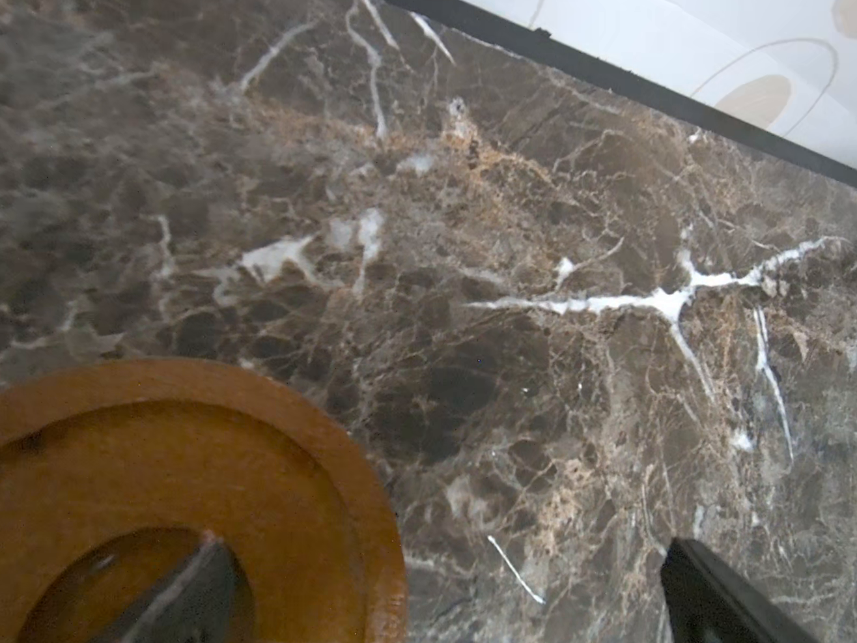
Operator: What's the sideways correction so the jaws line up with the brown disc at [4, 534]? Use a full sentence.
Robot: Lining my fingers up with the brown disc at [4, 534] takes a sideways move of 8.0 centimetres to the left.
